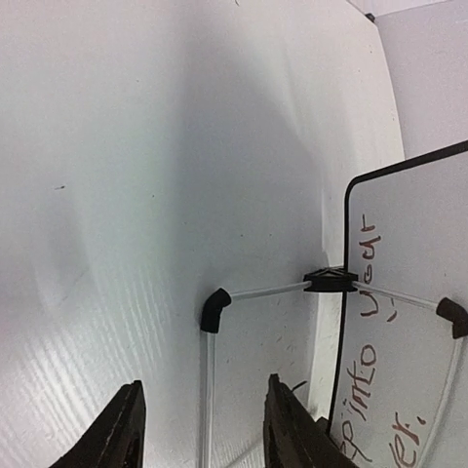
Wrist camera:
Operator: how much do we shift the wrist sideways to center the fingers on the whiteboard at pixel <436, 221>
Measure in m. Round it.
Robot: 0.14m right
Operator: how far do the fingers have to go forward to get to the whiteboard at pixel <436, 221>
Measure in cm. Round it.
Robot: 9cm
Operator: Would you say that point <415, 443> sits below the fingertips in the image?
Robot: yes
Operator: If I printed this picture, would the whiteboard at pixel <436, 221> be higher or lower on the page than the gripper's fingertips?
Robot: higher
